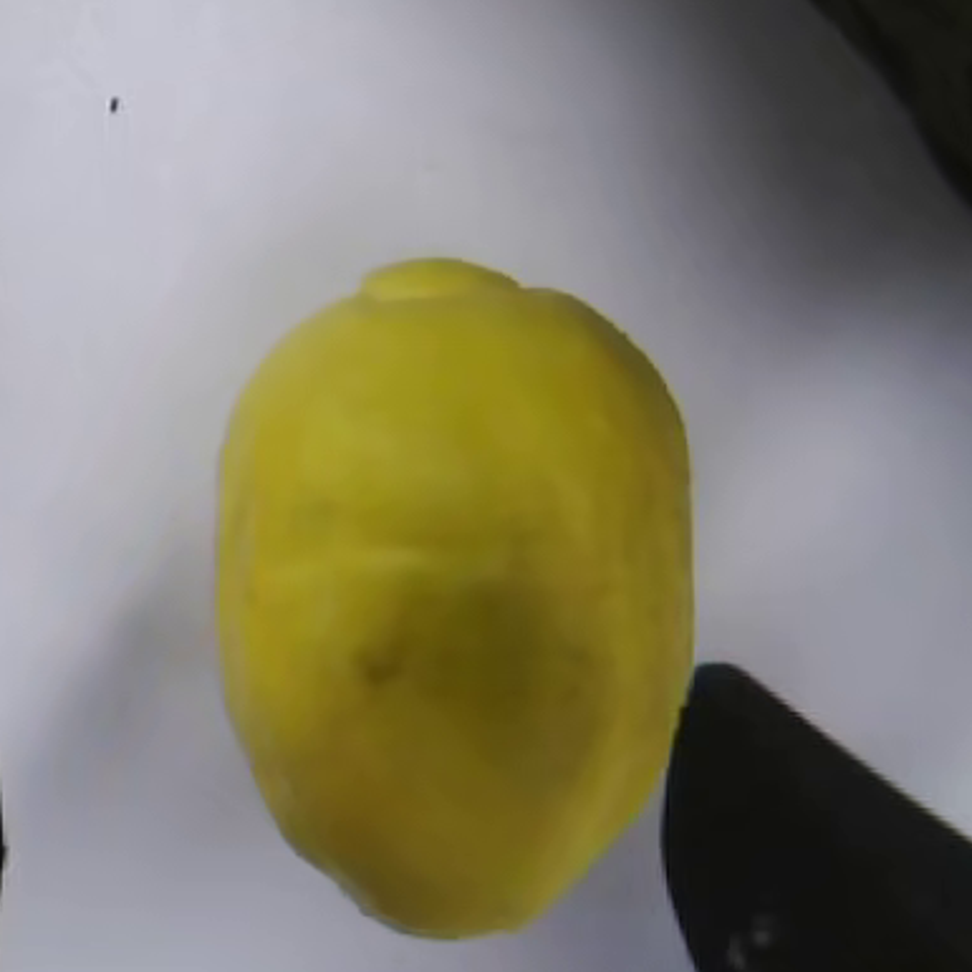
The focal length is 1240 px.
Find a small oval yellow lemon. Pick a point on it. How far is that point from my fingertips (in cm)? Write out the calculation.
Where the fingertips would meet: at (339, 779), depth ≈ 12.1 cm
Small oval yellow lemon: at (453, 592), depth ≈ 13.0 cm
Ahead = object depth − fingertip depth = 13.0 − 12.1 = 0.9 cm
Right of the fingertips ≈ 1.2 cm
Down from the fingertips ≈ -1.8 cm
Straight-line distance = √(ahead² + right² + down²) = √(0.9² + 1.2² + (-1.8)²) = 2.3 cm
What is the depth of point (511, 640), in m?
0.131
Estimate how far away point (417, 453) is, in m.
0.132
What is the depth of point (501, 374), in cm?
13.7
